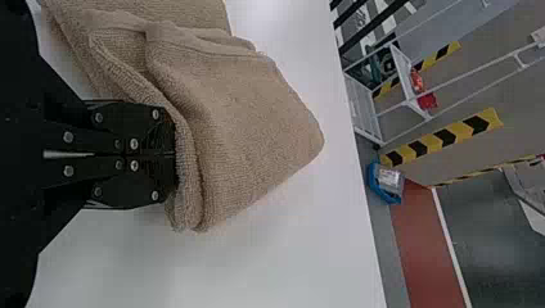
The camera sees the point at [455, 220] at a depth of 275 cm.
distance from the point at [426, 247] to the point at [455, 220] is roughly 82 cm
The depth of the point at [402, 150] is 207 cm.
